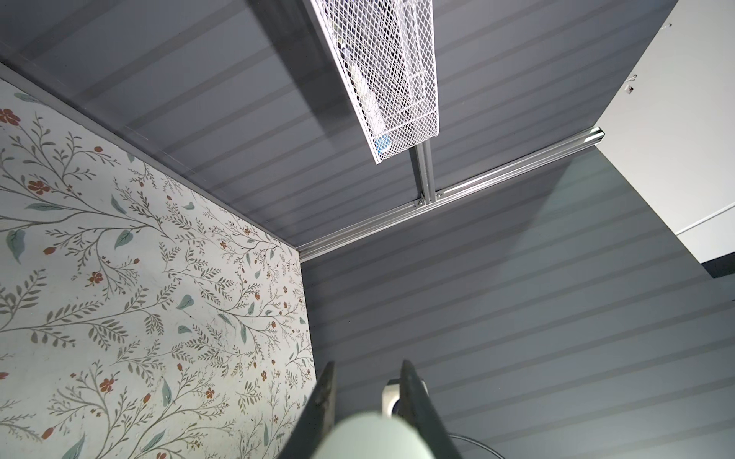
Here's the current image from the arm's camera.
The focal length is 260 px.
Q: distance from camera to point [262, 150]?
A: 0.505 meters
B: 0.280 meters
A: A
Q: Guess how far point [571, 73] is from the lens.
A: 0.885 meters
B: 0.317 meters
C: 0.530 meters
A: C
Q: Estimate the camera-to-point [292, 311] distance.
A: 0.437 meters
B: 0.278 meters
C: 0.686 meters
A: C
